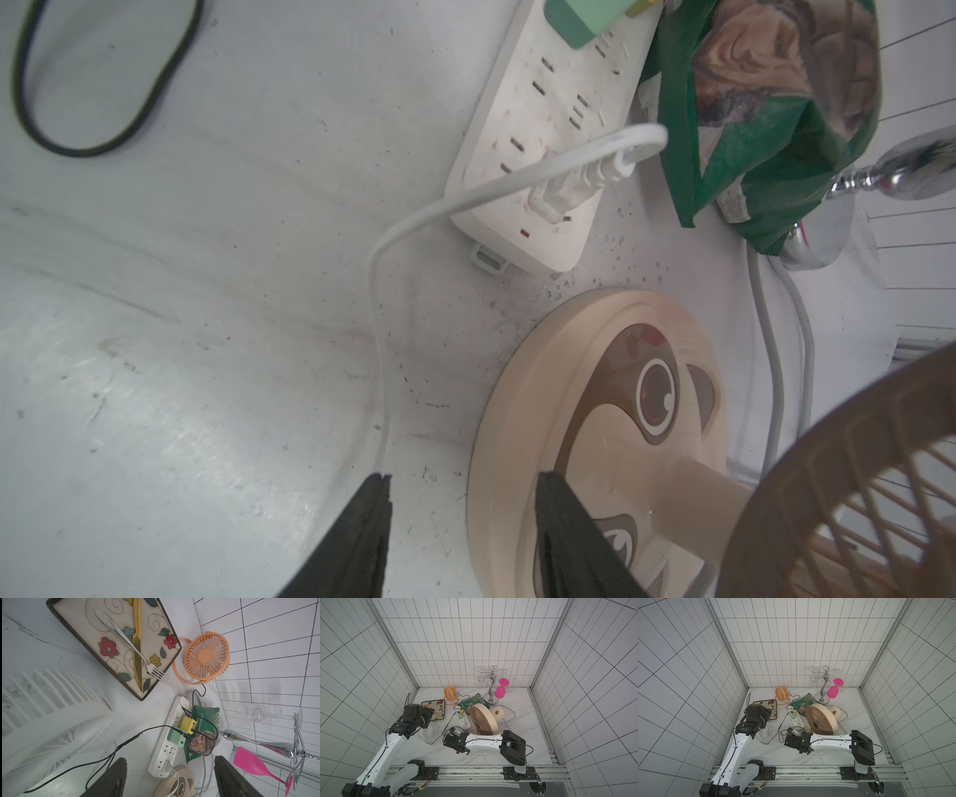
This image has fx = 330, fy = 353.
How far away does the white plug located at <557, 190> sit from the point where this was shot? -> Depth: 14.8cm.
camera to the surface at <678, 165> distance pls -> It's about 18.1cm away.
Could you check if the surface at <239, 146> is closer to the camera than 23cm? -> yes
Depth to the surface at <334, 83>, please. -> Around 14.3cm.
